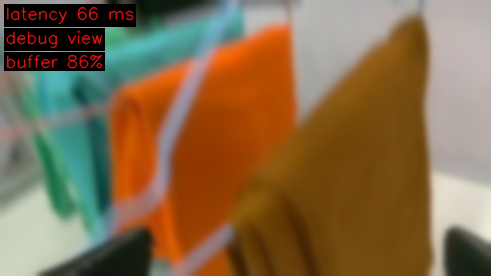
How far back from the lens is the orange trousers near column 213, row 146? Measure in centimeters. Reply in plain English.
Measured from the camera, the orange trousers near column 213, row 146 is 48.9 cm away.

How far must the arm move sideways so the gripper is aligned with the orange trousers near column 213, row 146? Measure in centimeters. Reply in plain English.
Measured sideways from the fingers, the position of the orange trousers near column 213, row 146 is 8.7 cm left.

